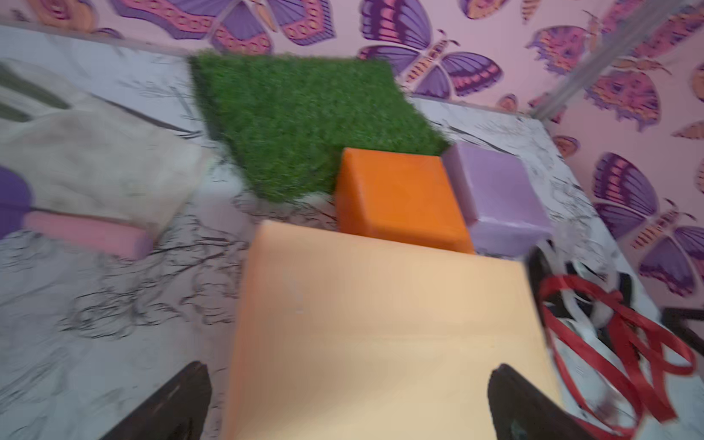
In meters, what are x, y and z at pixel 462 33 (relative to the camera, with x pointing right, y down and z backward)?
(0.200, -0.319, -0.520)

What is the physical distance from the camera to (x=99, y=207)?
0.902 ft

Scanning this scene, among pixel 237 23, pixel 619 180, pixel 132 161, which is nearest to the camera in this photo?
pixel 132 161

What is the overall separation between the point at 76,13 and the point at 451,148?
52.9cm

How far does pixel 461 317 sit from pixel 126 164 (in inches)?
14.21

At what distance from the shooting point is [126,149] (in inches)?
12.24

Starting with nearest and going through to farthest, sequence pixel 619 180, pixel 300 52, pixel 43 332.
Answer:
pixel 43 332 → pixel 300 52 → pixel 619 180

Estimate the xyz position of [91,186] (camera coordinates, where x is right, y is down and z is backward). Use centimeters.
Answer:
(-25.6, -3.1, -28.0)

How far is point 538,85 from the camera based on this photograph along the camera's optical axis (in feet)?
2.245

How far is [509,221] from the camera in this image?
0.379 meters

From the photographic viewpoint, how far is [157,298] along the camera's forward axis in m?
0.267

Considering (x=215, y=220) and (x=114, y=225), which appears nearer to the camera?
(x=114, y=225)

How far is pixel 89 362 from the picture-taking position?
0.231 m

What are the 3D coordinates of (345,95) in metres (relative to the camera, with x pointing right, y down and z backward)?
(-0.010, -0.179, -0.438)

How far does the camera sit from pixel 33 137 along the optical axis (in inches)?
10.99

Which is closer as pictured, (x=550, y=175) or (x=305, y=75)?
(x=305, y=75)

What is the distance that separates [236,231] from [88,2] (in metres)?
0.341

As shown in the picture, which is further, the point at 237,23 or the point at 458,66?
the point at 458,66

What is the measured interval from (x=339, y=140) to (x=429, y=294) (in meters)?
0.244

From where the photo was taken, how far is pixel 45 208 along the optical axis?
26.0cm

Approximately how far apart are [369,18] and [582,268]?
52.9cm

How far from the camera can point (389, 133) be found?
44.3 cm

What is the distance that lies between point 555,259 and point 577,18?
1.485 ft
